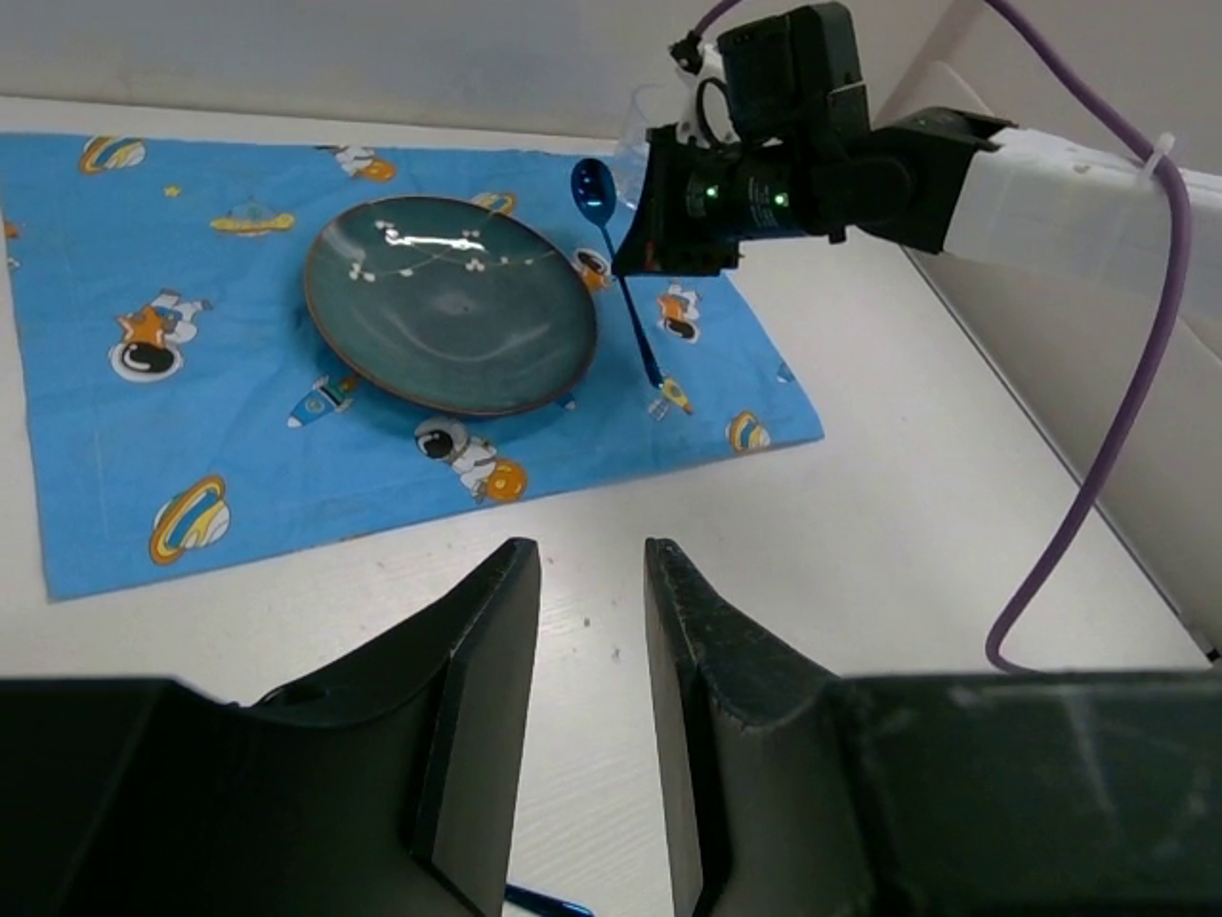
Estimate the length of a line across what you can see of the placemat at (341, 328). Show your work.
Physical size ≈ 54.3 cm
Edge pixels: (24, 367), (727, 282)
Size in pixels = √((727 - 24)² + (367 - 282)²) = 708 px
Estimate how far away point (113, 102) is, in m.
0.558
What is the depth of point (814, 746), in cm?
3.5
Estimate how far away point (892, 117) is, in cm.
92.7
